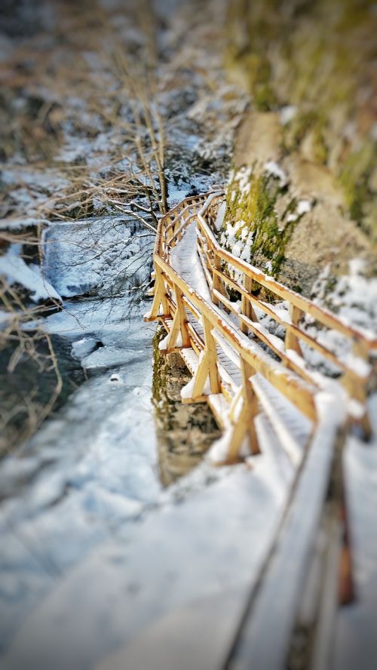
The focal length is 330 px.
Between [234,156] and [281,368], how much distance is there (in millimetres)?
3571

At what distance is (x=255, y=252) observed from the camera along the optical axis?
514 centimetres

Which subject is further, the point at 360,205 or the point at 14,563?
the point at 360,205

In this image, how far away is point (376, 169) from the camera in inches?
102

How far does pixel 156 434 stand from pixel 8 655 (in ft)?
8.70

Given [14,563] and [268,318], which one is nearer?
[14,563]

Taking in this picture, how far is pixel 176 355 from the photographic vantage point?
22.3 ft

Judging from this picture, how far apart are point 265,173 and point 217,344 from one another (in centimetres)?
262

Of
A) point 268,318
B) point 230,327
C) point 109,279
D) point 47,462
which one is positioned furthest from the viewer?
point 109,279

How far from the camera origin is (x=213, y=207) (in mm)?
11219

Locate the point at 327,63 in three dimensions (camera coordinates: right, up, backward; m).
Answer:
(1.15, 2.25, -2.73)

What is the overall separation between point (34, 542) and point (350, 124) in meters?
3.89

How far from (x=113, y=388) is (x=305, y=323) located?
13.1 ft

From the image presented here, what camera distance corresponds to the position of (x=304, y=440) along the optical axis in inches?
100.0

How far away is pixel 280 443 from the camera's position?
2.74 meters

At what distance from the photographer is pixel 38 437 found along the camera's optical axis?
304 centimetres

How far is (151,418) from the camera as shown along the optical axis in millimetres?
4863

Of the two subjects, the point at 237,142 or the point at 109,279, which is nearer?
the point at 237,142

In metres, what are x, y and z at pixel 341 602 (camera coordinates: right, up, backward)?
(0.78, -1.36, -1.67)

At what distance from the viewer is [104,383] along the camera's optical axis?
6.68 metres

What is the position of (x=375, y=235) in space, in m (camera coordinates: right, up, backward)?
(1.60, 0.86, -2.82)

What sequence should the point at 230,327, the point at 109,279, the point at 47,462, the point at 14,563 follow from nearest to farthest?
the point at 14,563, the point at 47,462, the point at 230,327, the point at 109,279

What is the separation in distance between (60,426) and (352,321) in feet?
9.93
